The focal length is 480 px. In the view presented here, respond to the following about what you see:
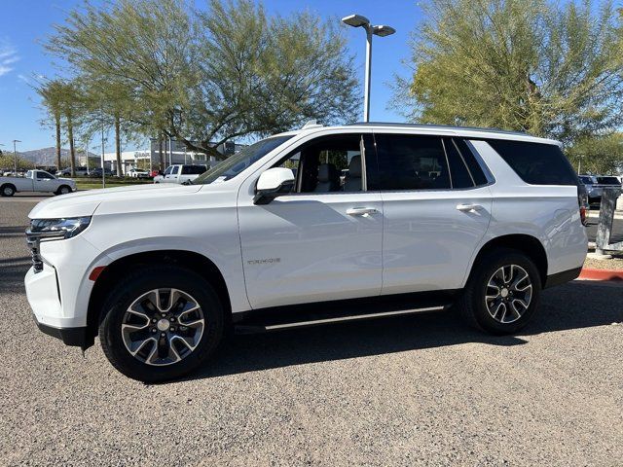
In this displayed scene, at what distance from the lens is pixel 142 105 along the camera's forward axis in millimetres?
21109

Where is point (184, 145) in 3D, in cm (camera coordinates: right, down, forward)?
(-657, -456, 2500)

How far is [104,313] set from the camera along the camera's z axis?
3.42 meters

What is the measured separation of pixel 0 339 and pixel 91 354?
1.02 m

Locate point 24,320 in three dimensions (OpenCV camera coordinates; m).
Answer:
(-2.93, 0.89, 4.93)

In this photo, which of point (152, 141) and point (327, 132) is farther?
point (152, 141)

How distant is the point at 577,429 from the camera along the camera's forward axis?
3.06 metres

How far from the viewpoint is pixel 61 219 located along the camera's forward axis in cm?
335

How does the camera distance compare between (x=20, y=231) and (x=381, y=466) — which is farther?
(x=20, y=231)

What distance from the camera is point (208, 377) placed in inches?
147

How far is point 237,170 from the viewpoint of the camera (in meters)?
4.01

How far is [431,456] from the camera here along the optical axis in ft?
9.01

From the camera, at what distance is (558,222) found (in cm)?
479

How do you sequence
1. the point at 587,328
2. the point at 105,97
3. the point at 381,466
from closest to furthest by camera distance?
the point at 381,466, the point at 587,328, the point at 105,97

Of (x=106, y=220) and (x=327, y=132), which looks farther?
(x=327, y=132)

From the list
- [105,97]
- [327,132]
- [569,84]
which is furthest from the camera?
[105,97]

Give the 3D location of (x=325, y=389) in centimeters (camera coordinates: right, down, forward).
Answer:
(10, 115, 355)

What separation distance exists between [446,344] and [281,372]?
162cm

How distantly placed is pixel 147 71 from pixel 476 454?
2202 centimetres

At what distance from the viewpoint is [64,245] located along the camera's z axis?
3312 millimetres

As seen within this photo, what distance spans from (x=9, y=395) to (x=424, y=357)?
3.20m

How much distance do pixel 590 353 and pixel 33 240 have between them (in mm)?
4705

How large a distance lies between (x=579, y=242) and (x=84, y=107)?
22.3m
